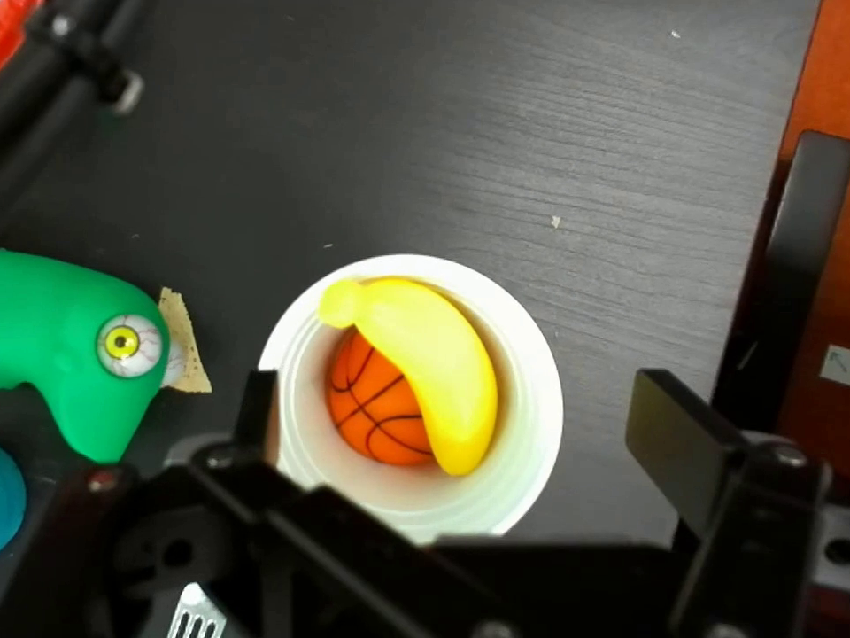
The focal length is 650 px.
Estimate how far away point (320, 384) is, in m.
0.255
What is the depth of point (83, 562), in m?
0.089
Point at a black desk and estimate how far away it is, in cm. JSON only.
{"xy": [483, 151], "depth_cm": 32.0}
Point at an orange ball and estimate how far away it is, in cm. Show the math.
Pixel: (370, 408)
Endpoints: (340, 342), (401, 464)
Span in pixels = √((401 − 340)² + (464 − 342)²) = 136 px
Actual span ≈ 5.5 cm
Depth = focal length × actual span ÷ span in pixels = 650 × 5.5 ÷ 136 = 26.3 cm
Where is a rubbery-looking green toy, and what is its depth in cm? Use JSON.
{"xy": [23, 328], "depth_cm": 27.8}
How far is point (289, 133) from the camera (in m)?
0.329
